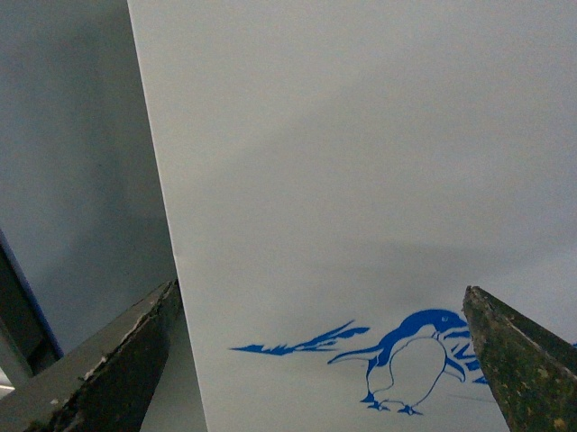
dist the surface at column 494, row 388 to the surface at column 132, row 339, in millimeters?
85 mm
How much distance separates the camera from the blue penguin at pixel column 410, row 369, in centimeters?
27.3 cm
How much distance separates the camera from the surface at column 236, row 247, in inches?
9.2 in
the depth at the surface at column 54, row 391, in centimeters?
6.1 cm
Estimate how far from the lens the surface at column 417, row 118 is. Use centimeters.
17.7 cm
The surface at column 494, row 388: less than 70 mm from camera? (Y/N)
N
